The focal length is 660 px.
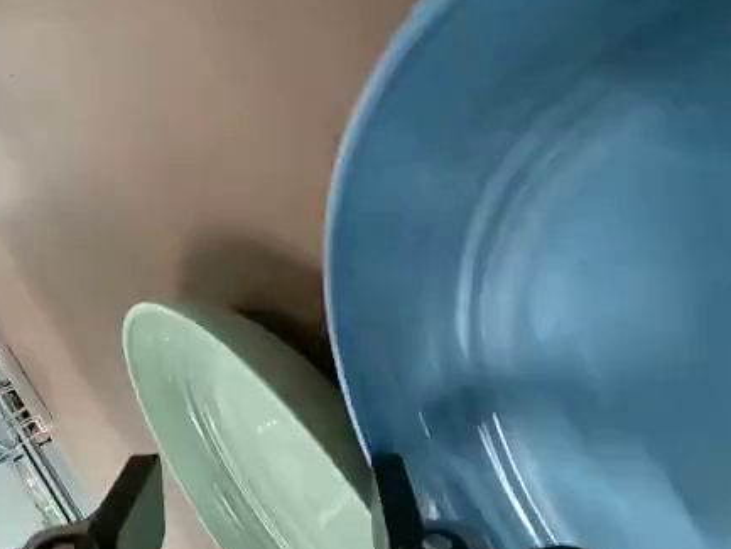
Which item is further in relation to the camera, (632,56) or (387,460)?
(387,460)

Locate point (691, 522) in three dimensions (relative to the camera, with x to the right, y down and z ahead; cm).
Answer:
(6.1, 4.7, 13.1)

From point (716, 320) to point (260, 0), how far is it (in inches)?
4.49

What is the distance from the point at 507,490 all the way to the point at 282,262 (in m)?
0.091

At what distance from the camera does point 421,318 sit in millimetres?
134

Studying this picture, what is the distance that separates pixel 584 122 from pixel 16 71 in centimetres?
30.9

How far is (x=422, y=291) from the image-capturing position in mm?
130

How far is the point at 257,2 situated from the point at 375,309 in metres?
0.079

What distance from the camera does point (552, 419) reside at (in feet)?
0.458

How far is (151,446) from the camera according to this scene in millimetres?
502

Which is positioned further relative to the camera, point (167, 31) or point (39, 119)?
point (39, 119)

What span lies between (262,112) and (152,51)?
5.5 centimetres

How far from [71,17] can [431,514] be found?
0.210m

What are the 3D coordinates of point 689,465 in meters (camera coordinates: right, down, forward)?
(0.059, 0.035, 0.125)

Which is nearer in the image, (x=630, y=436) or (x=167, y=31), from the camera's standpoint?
(x=630, y=436)

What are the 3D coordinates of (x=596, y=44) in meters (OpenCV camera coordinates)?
(0.031, -0.031, 0.090)

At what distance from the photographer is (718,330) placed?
4.26 inches

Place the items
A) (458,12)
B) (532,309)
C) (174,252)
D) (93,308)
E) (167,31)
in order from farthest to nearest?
(93,308) → (174,252) → (167,31) → (532,309) → (458,12)

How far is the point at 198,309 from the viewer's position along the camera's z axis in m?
0.210

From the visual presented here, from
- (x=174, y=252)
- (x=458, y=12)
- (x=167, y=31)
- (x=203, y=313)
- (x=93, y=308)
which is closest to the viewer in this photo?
(x=458, y=12)

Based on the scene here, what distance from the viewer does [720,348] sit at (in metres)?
0.110

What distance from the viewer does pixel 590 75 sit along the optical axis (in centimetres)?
9.4

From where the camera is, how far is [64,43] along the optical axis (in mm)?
248
